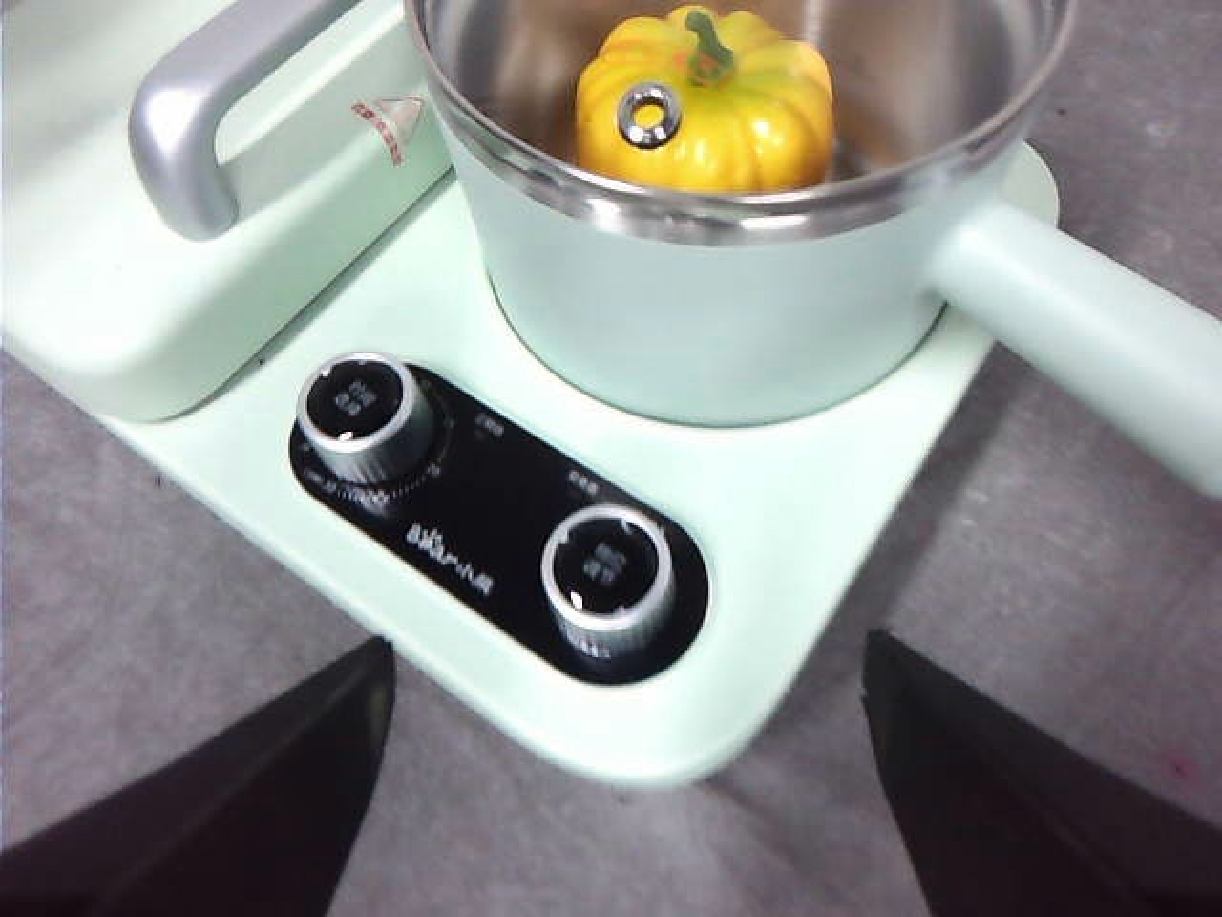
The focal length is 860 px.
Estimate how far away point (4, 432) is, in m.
0.332
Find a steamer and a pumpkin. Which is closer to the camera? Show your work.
Steamer: at (707, 316), depth ≈ 20.6 cm
Pumpkin: at (736, 115), depth ≈ 24.3 cm
Depths: 20.6 < 24.3
Answer: steamer
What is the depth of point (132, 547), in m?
0.307
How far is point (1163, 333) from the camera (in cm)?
18.3
